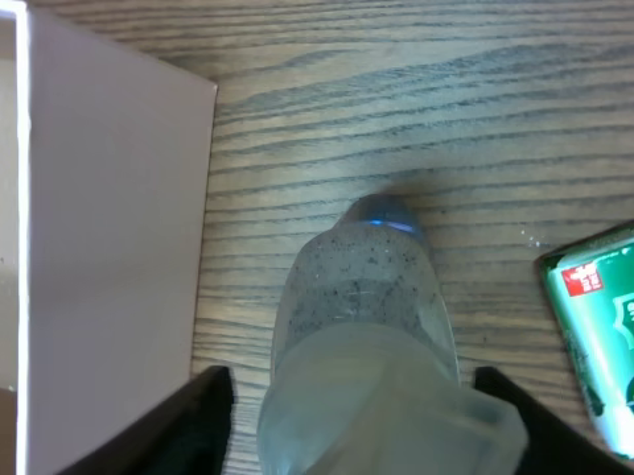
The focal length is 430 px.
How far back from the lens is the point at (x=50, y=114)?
11.4 centimeters
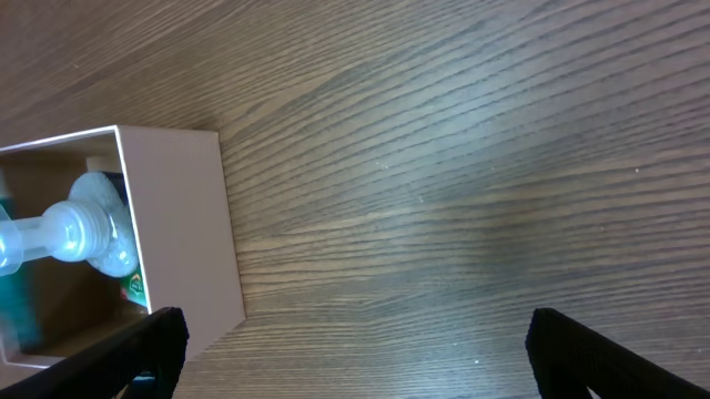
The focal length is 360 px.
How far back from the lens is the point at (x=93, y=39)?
37.5 centimeters
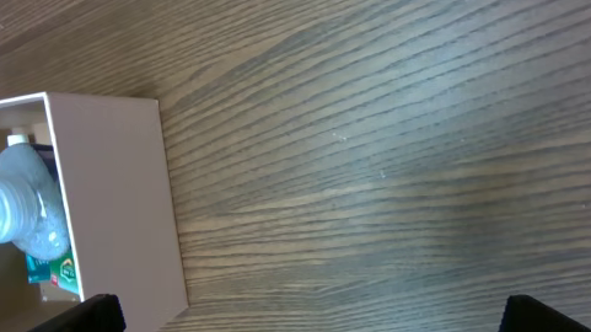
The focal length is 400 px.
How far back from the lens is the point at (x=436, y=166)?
27.1 centimeters
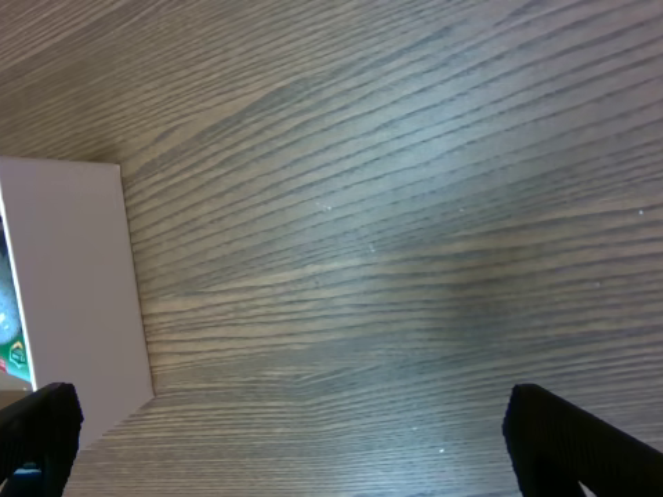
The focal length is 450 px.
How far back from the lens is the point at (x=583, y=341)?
27.0 centimeters
